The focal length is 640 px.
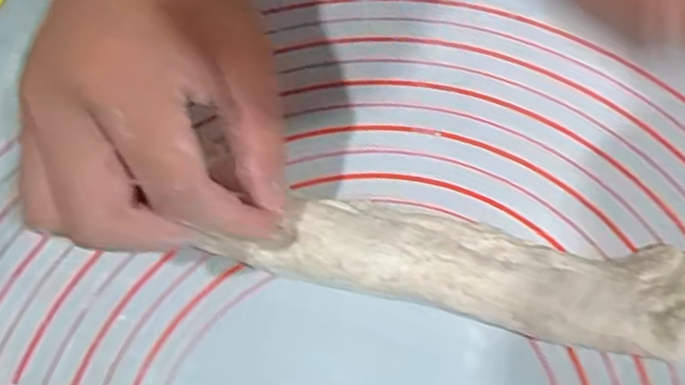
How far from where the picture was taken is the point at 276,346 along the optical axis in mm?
293

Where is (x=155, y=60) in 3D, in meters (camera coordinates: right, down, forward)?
(-0.057, -0.043, 0.226)

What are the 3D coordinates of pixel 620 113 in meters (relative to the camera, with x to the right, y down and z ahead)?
(0.138, -0.039, 0.298)

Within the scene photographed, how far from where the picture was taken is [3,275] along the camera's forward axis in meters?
0.330

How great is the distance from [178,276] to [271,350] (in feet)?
0.182

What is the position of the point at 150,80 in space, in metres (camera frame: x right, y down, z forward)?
(-0.058, -0.036, 0.224)

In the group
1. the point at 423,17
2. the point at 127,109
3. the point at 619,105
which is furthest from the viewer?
the point at 423,17

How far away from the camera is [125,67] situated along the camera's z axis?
22.1 centimetres

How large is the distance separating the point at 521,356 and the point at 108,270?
0.616ft

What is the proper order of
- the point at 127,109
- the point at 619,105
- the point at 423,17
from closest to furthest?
1. the point at 127,109
2. the point at 619,105
3. the point at 423,17

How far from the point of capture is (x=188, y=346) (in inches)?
11.83

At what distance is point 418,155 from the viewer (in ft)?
1.015

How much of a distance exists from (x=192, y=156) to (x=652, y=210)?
0.197 meters

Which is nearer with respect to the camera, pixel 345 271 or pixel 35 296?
pixel 345 271

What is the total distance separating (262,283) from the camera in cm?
30.2

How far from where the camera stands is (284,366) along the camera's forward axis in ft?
0.951

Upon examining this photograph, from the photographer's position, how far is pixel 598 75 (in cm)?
30.8

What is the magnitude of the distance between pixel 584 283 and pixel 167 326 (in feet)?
0.599

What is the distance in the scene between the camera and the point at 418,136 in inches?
12.31

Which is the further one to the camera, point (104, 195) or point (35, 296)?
point (35, 296)

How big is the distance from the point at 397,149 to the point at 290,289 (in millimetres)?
82

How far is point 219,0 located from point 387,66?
0.350 feet

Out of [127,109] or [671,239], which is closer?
[127,109]
